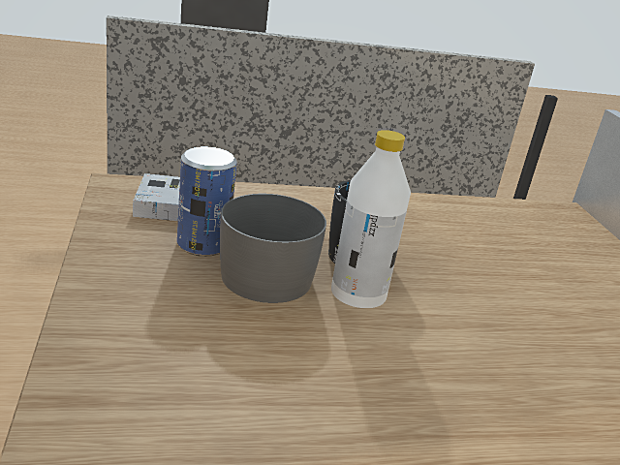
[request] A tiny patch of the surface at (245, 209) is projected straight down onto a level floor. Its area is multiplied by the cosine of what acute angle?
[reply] 88°
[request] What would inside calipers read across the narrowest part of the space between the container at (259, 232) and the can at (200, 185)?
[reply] 0.4 inches
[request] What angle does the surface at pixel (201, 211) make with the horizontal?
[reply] 90°
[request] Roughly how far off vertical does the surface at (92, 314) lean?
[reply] 90°
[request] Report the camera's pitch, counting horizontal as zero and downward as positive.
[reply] 28°
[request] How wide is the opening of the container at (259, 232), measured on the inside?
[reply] 4.6 inches
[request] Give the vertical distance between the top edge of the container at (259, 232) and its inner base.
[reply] 3.2 inches
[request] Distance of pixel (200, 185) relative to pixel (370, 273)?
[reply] 8.7 inches
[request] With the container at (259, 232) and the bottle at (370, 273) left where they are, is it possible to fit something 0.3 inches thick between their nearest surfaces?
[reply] Yes
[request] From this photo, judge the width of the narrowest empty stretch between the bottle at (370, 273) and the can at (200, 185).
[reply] 5.6 inches
